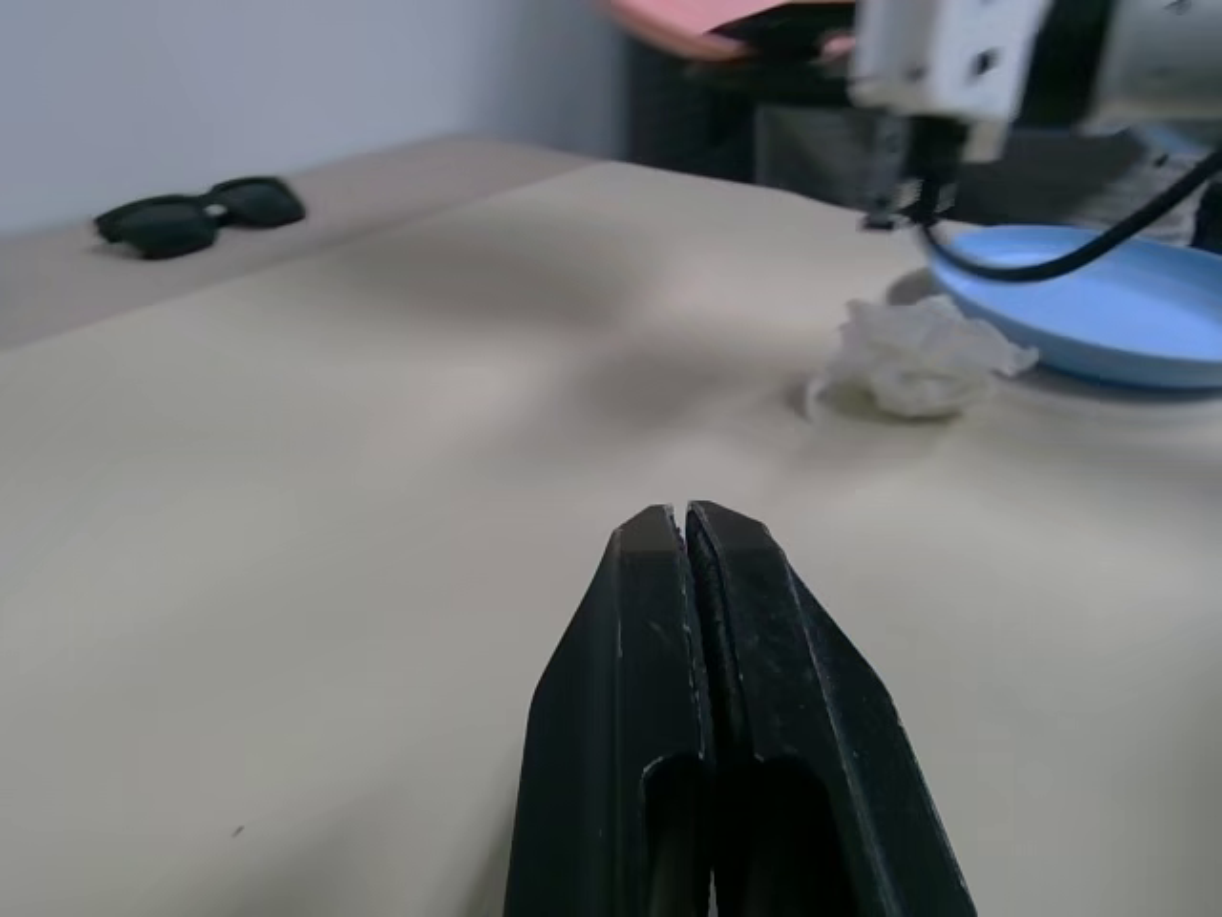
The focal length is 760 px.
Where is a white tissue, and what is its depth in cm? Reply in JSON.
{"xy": [927, 362], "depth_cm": 30.2}
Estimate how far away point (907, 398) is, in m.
0.314
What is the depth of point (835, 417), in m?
0.325
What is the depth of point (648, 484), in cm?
28.2
